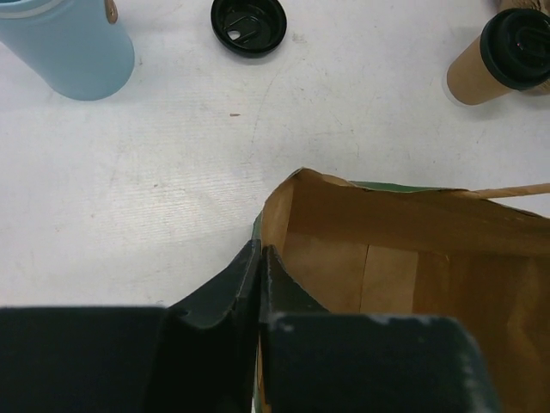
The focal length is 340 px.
- If the black lid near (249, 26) tows the cup behind it, which way is the pair heading in the image, right or left?
- left
- Suppose a sheet of paper hides the photo's right half. Would most of the cup be hidden?
- yes
